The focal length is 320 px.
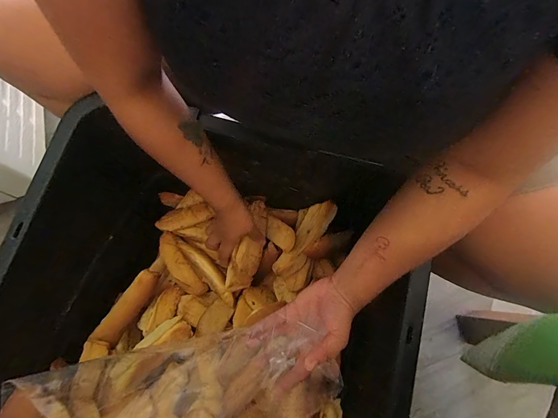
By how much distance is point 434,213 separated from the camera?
0.304 metres

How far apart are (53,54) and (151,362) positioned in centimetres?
44.1

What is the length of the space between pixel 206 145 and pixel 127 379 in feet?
1.178

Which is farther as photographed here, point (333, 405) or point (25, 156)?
point (25, 156)

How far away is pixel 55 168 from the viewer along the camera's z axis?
0.385m

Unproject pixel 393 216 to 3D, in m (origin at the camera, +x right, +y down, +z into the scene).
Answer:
(0.120, 0.007, 0.333)

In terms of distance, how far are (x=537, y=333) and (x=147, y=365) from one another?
0.488 meters

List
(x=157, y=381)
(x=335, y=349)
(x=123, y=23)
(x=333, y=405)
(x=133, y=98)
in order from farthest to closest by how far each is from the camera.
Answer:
1. (x=157, y=381)
2. (x=333, y=405)
3. (x=335, y=349)
4. (x=133, y=98)
5. (x=123, y=23)

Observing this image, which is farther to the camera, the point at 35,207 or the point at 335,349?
the point at 35,207

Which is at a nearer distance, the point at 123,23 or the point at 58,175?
the point at 123,23

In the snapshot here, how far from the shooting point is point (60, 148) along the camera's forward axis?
39.1cm

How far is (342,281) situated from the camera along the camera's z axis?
0.360m

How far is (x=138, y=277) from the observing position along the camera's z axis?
20.50 inches

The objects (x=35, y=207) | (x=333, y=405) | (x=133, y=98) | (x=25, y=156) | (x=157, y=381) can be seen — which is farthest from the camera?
(x=25, y=156)

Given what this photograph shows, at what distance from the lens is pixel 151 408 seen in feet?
1.464

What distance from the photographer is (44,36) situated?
14.60 inches

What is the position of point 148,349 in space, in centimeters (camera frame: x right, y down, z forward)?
(-20.2, 21.7, 48.4)

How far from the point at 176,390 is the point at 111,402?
0.086 m

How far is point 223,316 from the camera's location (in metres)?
0.502

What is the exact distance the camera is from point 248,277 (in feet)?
1.619

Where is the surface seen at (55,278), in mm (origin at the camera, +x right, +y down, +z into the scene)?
(-310, 97, 433)

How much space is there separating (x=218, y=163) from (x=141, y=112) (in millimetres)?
121

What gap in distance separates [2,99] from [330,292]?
2.458 ft
